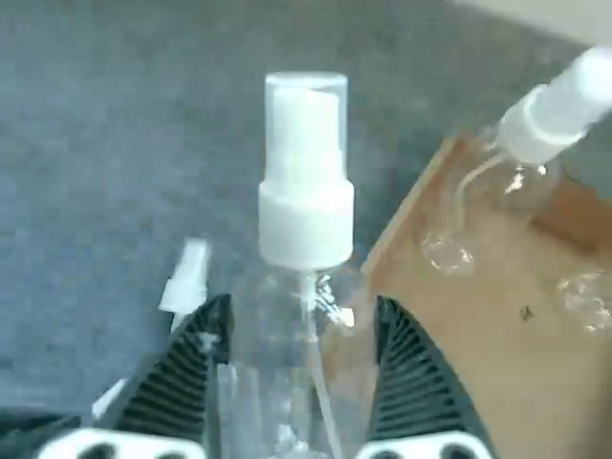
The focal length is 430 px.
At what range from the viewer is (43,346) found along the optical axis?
0.797 ft

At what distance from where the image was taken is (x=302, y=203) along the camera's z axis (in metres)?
0.096

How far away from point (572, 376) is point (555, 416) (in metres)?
0.024

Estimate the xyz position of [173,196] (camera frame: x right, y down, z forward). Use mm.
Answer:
(-95, -22, 283)

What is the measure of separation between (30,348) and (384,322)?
0.742 ft

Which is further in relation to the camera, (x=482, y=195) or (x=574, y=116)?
(x=482, y=195)

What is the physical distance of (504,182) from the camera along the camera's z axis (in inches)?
6.87

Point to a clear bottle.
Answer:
(304,288)

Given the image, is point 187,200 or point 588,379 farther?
point 187,200

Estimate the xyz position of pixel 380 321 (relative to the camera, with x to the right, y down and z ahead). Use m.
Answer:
(0.016, 0.024, 0.112)

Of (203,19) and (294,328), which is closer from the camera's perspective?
(294,328)

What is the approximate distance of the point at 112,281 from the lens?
25.8 centimetres

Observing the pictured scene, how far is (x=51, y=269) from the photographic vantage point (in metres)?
0.263

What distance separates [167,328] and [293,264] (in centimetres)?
17.1

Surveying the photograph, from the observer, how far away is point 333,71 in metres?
0.328

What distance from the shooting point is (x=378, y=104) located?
12.28 inches

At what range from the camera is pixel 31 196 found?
0.938 feet

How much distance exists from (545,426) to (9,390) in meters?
0.283
